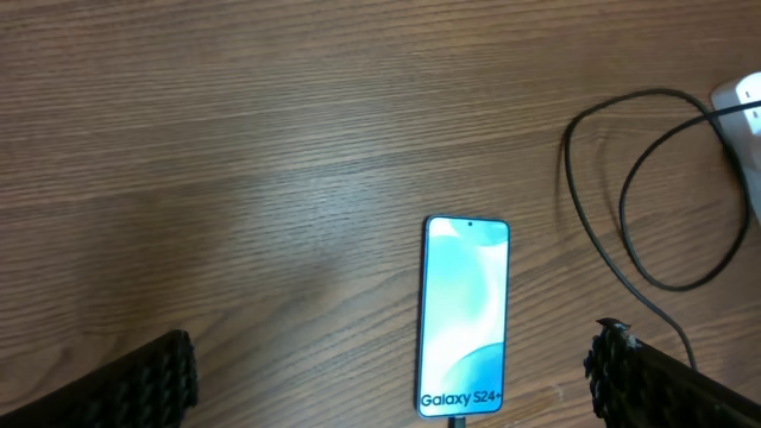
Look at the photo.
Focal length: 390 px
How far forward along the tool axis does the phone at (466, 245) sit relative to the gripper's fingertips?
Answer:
Around 19.8 centimetres
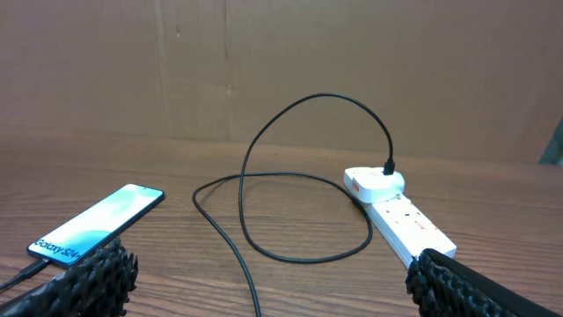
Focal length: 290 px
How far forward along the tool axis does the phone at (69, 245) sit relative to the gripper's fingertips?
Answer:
Around 18.8 centimetres
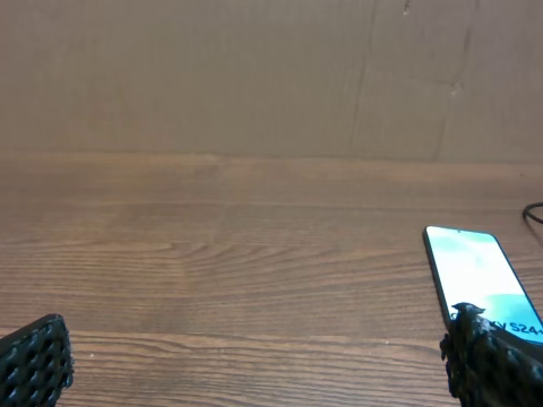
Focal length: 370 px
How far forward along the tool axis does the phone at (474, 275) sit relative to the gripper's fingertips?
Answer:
Around 21.4 centimetres
